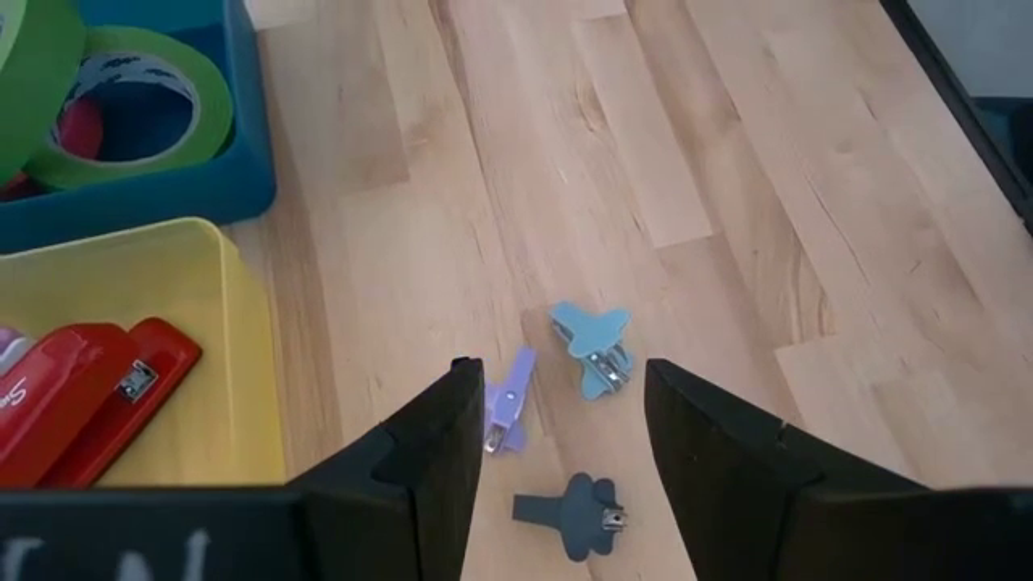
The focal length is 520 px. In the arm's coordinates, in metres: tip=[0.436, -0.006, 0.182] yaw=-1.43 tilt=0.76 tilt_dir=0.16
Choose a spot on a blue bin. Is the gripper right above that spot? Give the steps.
Blue bin: at (220, 191)
Where the gripper would land: (547, 469)
Error right in the picture ~ -0.178 m
Error up in the picture ~ 0.141 m
Picture right, in the arm's axes = (cos(yaw), sin(yaw)) = (cos(-1.43), sin(-1.43)) = (0.140, -0.990)
Picture up, in the arm's axes = (-sin(yaw), cos(yaw)) = (0.990, 0.140)
Move = error right * picture right + error up * picture up = -0.178 * (0.140, -0.990) + 0.141 * (0.990, 0.140) = (0.115, 0.196) m
Target = tip + move = (0.436, -0.006) + (0.115, 0.196) = (0.551, 0.190) m
Length of the move = sqrt(0.115**2 + 0.196**2) = 0.227 m
Lined up (within 0.02 m)? 0.227 >= 0.02, so no
